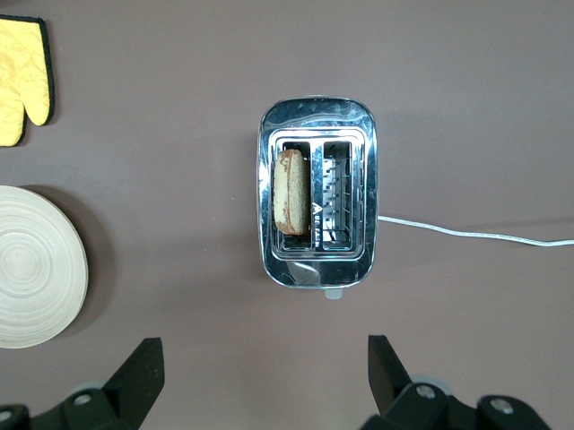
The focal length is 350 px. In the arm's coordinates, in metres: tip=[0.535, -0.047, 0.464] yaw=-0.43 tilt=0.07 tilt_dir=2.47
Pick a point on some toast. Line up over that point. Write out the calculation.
Toast: pixel (291, 191)
Going straight down, the gripper lands at: (295, 238)
Offset right in the picture ~ -0.001 m
Offset up in the picture ~ 0.064 m
Picture right, in the arm's axes = (cos(yaw), sin(yaw)) = (cos(-0.43), sin(-0.43)) = (0.909, -0.417)
Picture up, in the arm's axes = (-sin(yaw), cos(yaw)) = (0.417, 0.909)
Move = offset right * picture right + offset up * picture up = -0.001 * (0.909, -0.417) + 0.064 * (0.417, 0.909) = (0.026, 0.059) m
Target = tip + move = (0.535, -0.047) + (0.026, 0.059) = (0.561, 0.012) m
Distance to move = sqrt(0.026**2 + 0.059**2) = 0.064 m
Lined up before moving (within 0.02 m)? 0.064 >= 0.02, so no
